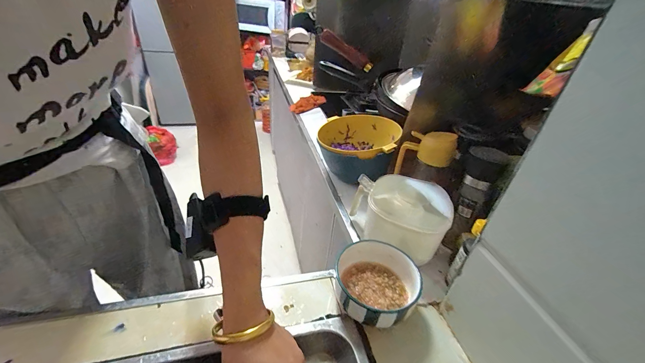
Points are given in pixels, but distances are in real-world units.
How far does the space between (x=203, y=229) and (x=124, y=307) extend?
18.0 centimetres

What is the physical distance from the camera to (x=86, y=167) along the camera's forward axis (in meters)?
0.347

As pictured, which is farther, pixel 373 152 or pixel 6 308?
pixel 373 152

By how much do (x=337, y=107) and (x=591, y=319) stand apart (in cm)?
107.4

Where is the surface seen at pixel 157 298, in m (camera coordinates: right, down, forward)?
(-0.229, 0.163, 0.384)

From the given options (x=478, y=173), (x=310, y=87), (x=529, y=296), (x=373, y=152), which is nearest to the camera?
(x=529, y=296)

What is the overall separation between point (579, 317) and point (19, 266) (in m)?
0.572

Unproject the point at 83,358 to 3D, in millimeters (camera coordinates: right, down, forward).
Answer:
(-285, 210, 329)

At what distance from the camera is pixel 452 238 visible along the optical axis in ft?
1.637

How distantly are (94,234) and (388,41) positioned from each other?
1162mm

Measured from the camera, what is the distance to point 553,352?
25.6 centimetres

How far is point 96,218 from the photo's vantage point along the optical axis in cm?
38.6

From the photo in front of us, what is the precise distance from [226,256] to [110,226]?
0.828ft

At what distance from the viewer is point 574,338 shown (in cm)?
23.9

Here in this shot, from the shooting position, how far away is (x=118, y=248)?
0.469 meters

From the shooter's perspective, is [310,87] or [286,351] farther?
[310,87]

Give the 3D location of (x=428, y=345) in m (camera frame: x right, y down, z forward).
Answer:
(0.142, 0.219, 0.369)

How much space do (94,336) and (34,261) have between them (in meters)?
0.116

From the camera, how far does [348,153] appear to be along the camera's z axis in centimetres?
60.3

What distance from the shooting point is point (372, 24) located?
1230mm

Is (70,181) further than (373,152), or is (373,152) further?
(373,152)

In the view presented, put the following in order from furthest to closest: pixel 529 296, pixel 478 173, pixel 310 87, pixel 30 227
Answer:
pixel 310 87 → pixel 478 173 → pixel 30 227 → pixel 529 296

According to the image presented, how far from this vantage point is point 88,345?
1.105 ft
